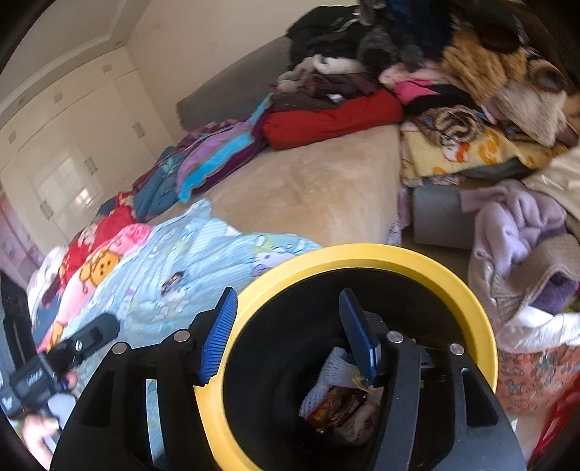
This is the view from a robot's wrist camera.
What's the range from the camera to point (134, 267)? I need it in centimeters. 49.3
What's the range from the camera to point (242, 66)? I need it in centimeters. 126.1
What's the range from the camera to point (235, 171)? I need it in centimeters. 81.1
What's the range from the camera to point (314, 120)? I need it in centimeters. 66.5
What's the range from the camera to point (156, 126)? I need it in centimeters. 238.0
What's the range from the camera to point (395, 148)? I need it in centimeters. 61.0
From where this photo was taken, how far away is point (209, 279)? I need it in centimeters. 33.6
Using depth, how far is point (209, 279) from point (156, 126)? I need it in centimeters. 309.2
